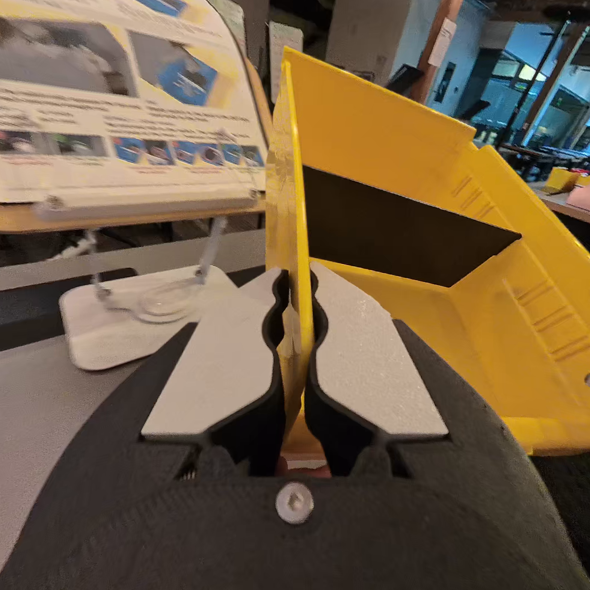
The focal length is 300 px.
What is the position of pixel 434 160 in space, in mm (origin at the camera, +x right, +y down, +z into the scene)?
(147, -142, 317)

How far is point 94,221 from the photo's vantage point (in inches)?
10.99

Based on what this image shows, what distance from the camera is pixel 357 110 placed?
28.3 cm

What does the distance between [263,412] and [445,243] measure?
0.742ft

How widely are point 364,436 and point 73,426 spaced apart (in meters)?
0.323

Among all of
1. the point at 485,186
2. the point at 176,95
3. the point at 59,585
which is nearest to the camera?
the point at 59,585

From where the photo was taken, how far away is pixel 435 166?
32.1cm

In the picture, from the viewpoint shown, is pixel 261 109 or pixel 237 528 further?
pixel 261 109

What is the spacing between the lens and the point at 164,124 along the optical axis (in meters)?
0.332

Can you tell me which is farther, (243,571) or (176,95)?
(176,95)

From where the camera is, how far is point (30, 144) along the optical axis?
0.262 metres

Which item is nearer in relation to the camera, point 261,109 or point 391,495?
point 391,495

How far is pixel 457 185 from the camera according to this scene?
0.314 m

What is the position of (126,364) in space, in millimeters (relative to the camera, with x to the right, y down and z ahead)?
(-192, 79, 347)

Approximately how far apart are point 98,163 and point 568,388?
0.416 meters

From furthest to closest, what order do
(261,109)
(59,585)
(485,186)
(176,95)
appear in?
1. (261,109)
2. (176,95)
3. (485,186)
4. (59,585)

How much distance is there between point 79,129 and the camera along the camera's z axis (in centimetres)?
28.6

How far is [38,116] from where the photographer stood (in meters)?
0.270

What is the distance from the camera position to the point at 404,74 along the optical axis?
2211 mm

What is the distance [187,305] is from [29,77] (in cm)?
27.8

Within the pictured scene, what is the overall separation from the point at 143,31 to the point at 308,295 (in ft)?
1.355

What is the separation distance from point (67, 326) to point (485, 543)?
1.465ft

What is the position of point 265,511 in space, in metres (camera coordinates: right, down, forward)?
(-0.005, 0.034, 0.048)
